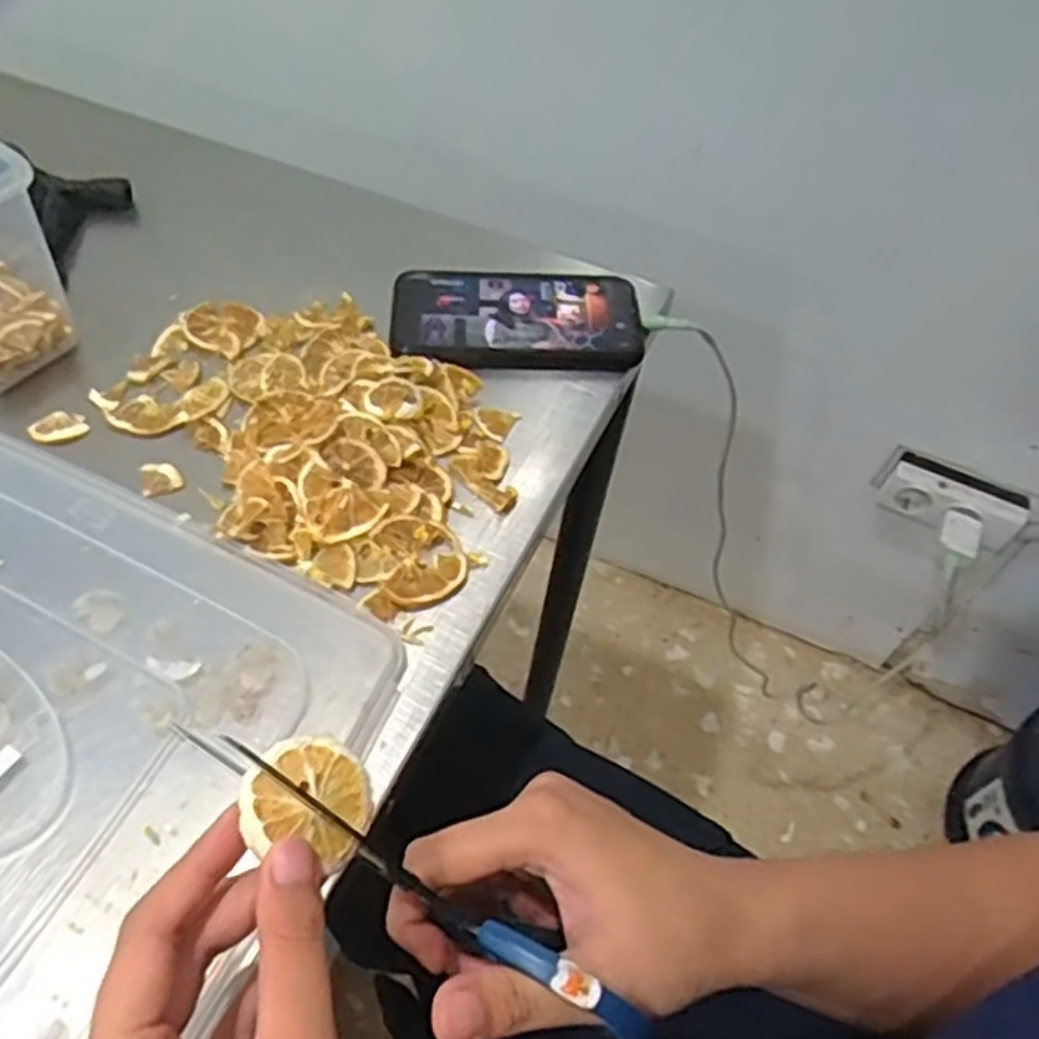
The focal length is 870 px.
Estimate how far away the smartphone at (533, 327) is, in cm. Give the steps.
Opposite edges: (390, 320), (647, 330)
Real size parallel to the image plane ≈ 15.9 cm
Size in pixels = √((647 − 390)² + (330 − 320)²) = 257 px
Depth = focal length × real size ÷ size in pixels = 870 × 15.9 ÷ 257 = 53.8 cm
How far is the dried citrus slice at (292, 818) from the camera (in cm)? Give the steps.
Opposite edges: (326, 736), (327, 876)
Real size parallel to the image plane ≈ 4.4 cm
Size in pixels = √((327 − 326)² + (876 − 736)²) = 140 px
Depth = focal length × real size ÷ size in pixels = 870 × 4.4 ÷ 140 = 27.3 cm
